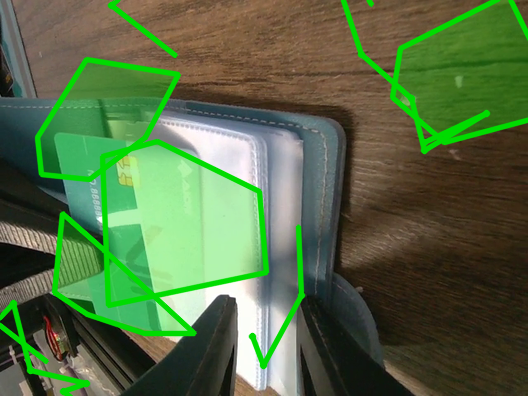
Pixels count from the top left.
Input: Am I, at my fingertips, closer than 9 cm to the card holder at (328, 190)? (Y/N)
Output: Y
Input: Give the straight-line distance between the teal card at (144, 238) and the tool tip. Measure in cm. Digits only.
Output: 5.3
